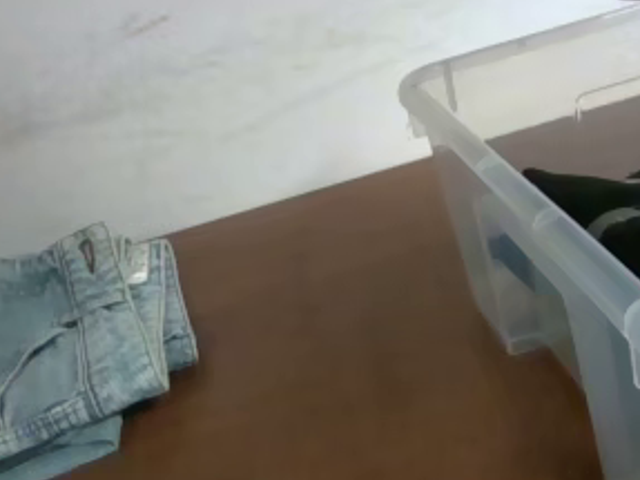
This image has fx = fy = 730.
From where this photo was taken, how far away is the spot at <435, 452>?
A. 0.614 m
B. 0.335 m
B
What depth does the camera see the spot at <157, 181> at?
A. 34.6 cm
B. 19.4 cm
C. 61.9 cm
C
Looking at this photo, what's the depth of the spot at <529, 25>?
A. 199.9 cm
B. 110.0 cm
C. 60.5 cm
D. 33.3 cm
C
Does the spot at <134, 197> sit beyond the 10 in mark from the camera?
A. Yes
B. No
A
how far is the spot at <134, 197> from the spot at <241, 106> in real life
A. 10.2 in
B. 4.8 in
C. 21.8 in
B
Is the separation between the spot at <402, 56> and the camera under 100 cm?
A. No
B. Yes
B
